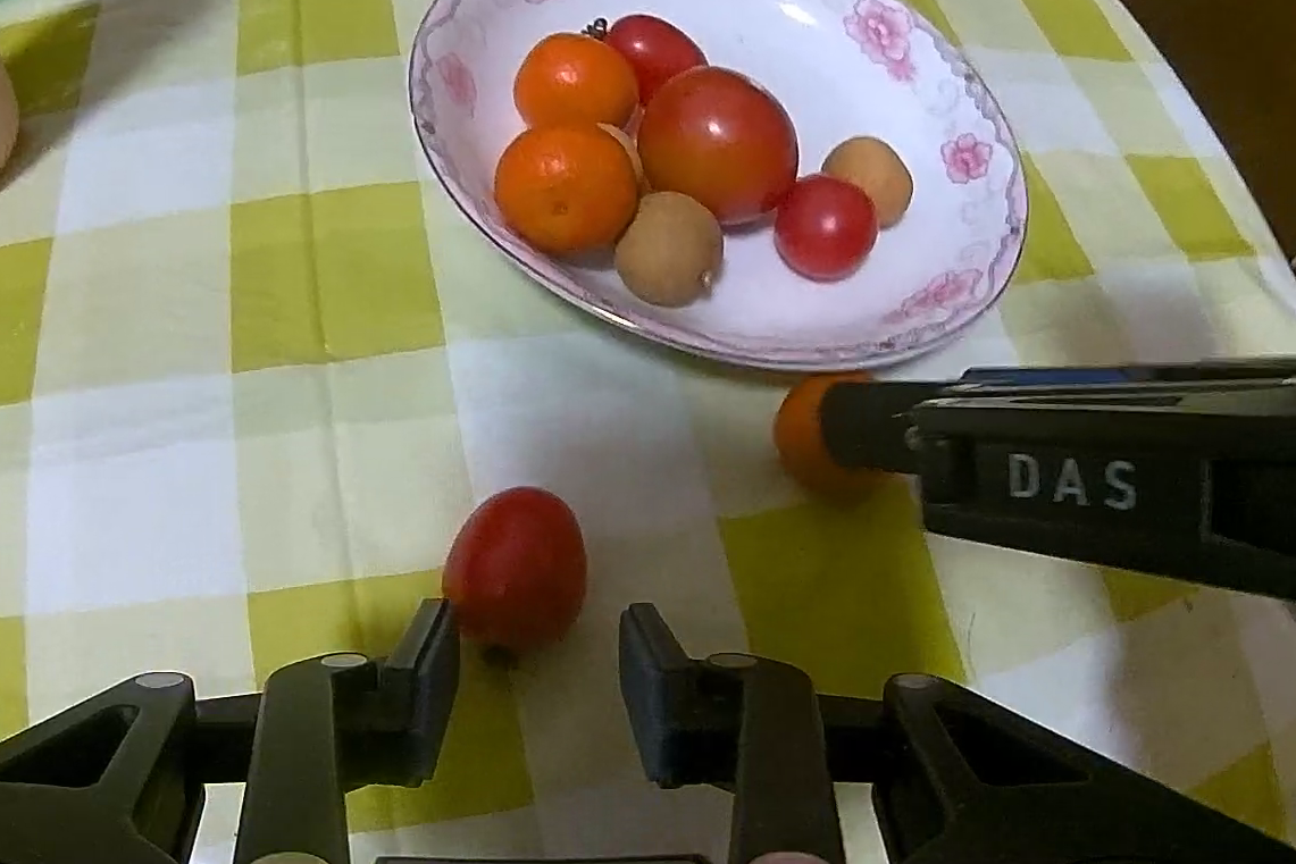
If the small orange at pixel (568, 195) and the red tomato at pixel (827, 226) got mixed up and traded places, where would the small orange at pixel (568, 195) sit relative to the red tomato at pixel (827, 226) afterward, right or left?
Options: right | left
-> right
Should a gripper that must stay clear of the small orange at pixel (568, 195) avoid moving right from the red tomato at pixel (827, 226), as seen by the camera?
Options: yes | no
-> no
Which side edge of the frame is the flowered white plate at pixel (845, 57) closest to: left or right?
Options: right | left
-> right
